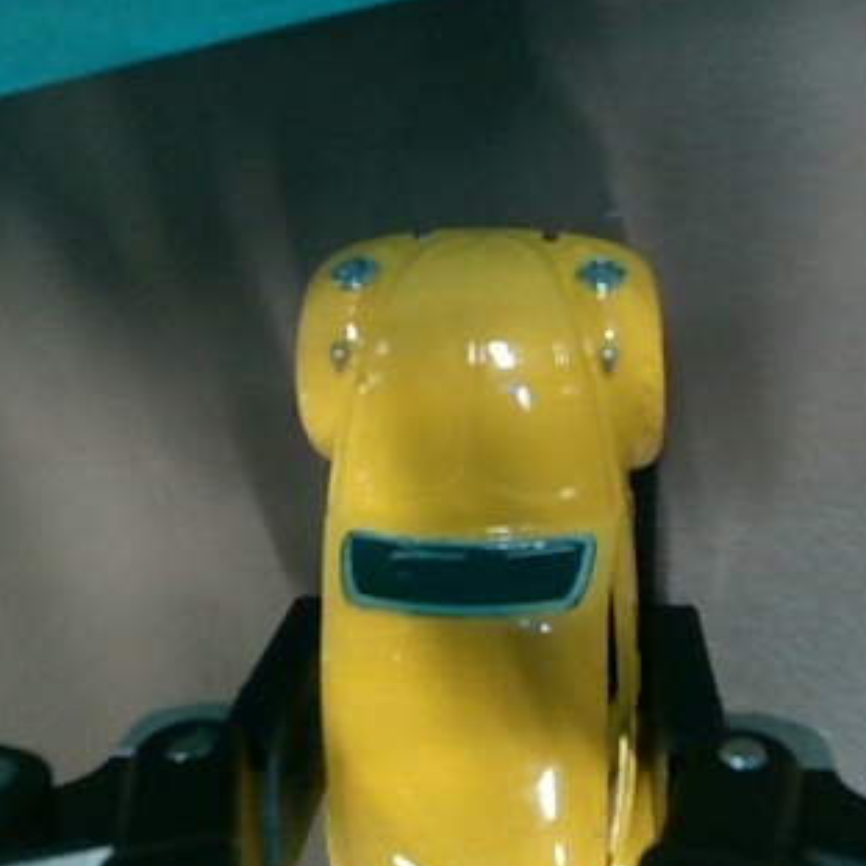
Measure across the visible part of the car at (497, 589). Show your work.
Actual size: about 4.0 cm
Edge pixels: (323, 589), (637, 589)
Apparent size = 637 - 323 = 314 px
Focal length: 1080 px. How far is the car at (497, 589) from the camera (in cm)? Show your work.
Depth = focal length * actual size / apparent size = 1080 * 4.0 / 314 = 13.8 cm
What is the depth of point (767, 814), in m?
0.106
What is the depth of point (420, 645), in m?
0.131
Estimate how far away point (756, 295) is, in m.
0.159
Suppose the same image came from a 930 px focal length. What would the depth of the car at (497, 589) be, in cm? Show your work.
Depth = focal length * actual size / apparent size = 930 * 4.0 / 314 = 11.8 cm
